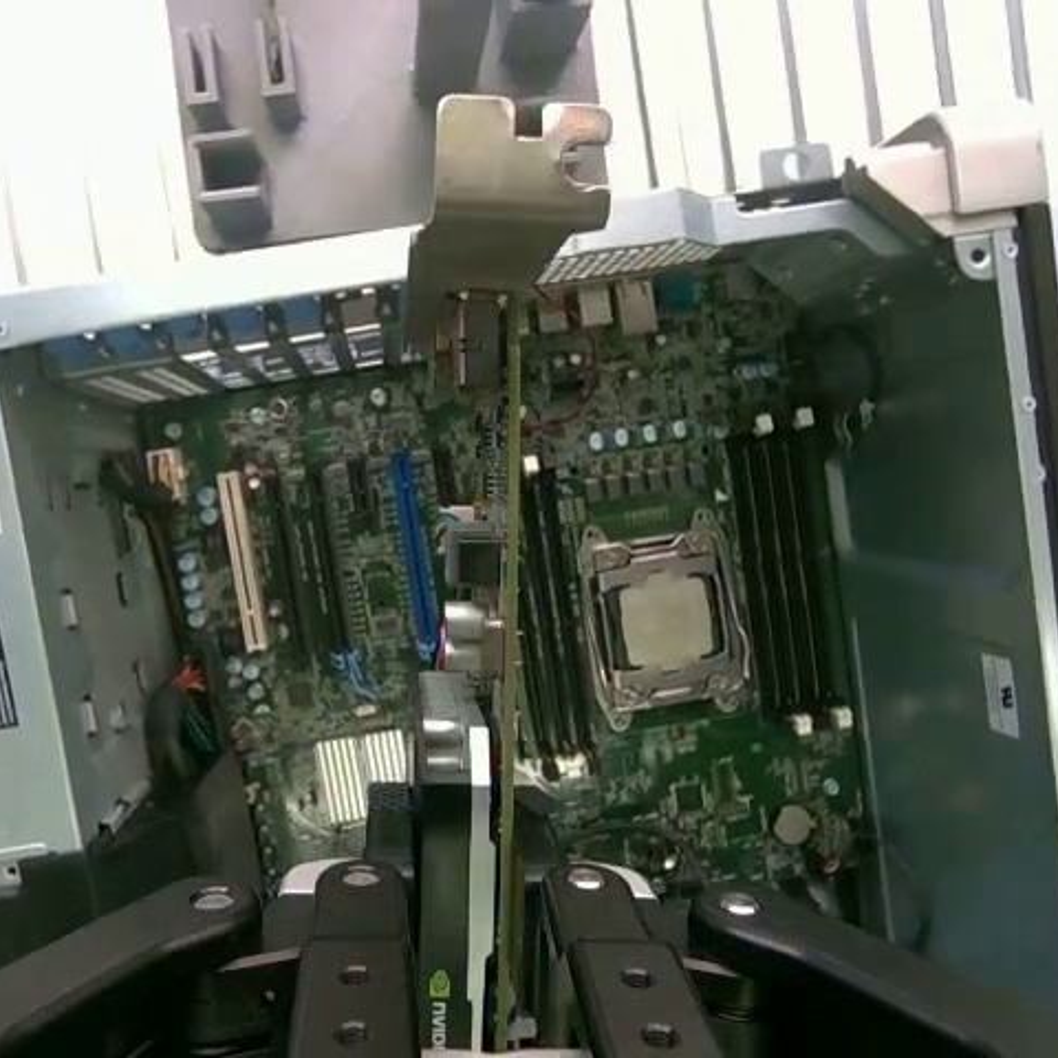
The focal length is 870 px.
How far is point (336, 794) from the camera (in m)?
0.426
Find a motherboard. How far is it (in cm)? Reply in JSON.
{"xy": [686, 688], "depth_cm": 42.8}
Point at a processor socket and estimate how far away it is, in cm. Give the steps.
Pixel: (666, 638)
Edge pixels: (649, 538), (677, 701)
Size in pixels = √((677 - 649)² + (701 - 538)²) = 165 px
True size ≈ 8.2 cm
Depth = focal length · true size / size in pixels = 870 · 8.2 / 165 = 43.2 cm
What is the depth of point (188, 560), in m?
0.417
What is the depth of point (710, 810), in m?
0.436
